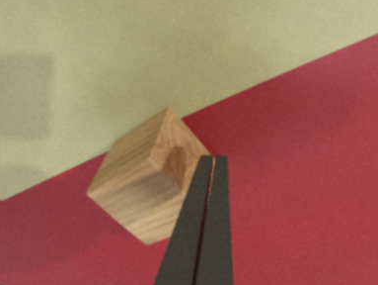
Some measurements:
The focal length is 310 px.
1. Work out whether the surface at 293,73 or the surface at 266,276 is the more distant one. Reply in plain English.
Between the surface at 293,73 and the surface at 266,276, the greater distance from the camera belongs to the surface at 266,276.
2. Give me the depth of the block at 148,176. Reply in plain English.
The scene depth at the block at 148,176 is 4.7 inches.
3. does the surface at 70,138 exceed 10 inches in distance from the camera
Answer yes or no.
no
4. The surface at 101,177 is less than 2 inches from camera, true? Answer yes or no.
no
5. Now determine: the surface at 268,61 or the surface at 298,190, which is farther from the camera? Reply in plain English.
Looking at the surface at 268,61 and the surface at 298,190, the one further back is the surface at 298,190.
6. Could you work out the distance between the surface at 266,276 and the surface at 101,177? Reply in plain English.
Measured in 3D, the distance from the surface at 266,276 to the surface at 101,177 is 6.2 inches.
